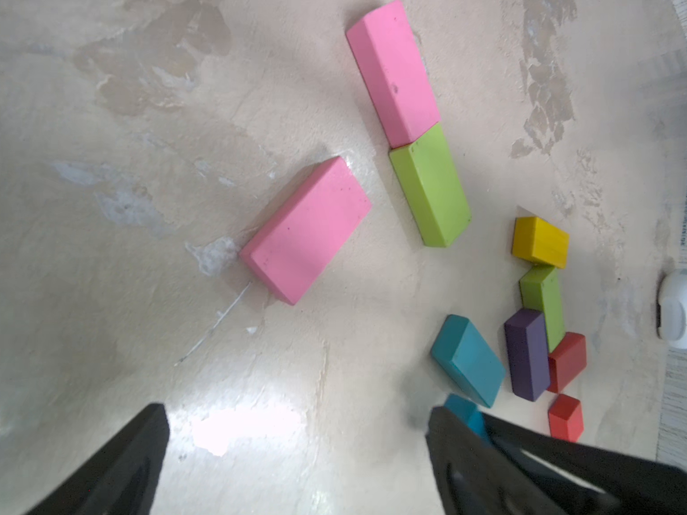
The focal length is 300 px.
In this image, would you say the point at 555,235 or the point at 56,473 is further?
the point at 555,235

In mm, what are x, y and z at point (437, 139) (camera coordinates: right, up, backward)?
(49, 59, -168)

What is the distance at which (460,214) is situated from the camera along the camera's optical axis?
18.1cm

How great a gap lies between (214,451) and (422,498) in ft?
0.473

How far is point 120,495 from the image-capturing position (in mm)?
67

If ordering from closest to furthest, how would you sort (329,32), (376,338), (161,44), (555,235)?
1. (161,44)
2. (329,32)
3. (376,338)
4. (555,235)

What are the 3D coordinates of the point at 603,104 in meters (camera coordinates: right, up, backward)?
(0.257, 0.144, -0.339)

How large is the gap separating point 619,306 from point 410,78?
393 millimetres

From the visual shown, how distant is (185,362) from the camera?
108 millimetres

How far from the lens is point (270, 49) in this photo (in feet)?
0.402

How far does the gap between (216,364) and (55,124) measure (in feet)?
0.314

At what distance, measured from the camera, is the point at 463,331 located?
0.195 meters

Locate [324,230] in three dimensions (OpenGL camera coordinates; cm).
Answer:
(-0.9, 1.1, -12.6)

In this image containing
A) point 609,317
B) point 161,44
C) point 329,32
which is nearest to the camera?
point 161,44

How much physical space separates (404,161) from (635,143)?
0.398 meters

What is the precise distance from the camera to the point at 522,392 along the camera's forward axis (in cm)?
25.5

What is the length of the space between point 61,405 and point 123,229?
57 mm

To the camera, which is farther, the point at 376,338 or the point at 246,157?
the point at 376,338

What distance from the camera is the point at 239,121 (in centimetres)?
11.7

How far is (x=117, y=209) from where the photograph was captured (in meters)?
0.093

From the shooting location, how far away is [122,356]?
0.096 metres

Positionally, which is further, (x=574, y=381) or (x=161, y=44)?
(x=574, y=381)
